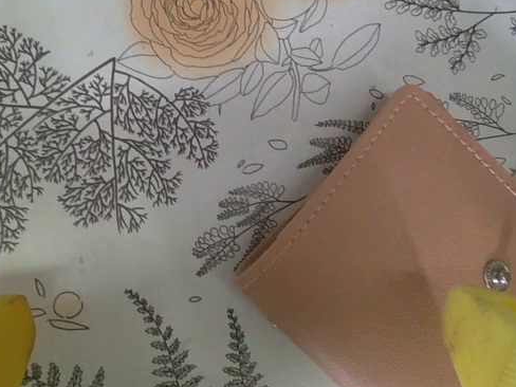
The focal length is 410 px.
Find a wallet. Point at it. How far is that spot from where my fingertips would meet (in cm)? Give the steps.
Where the fingertips would meet: pixel (236, 311), depth ≈ 9.4 cm
Wallet: pixel (417, 217), depth ≈ 10.9 cm
Forward = object depth - fingertip depth = 10.9 - 9.4 = 1.5 cm
Right of the fingertips ≈ 4.8 cm
Down from the fingertips ≈ -1.9 cm
Distance = √(forward² + right² + down²) = √(1.5² + 4.8² + (-1.9)²) = 5.4 cm
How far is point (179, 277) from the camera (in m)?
0.11
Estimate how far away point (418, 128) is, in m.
0.11
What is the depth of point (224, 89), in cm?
11.9
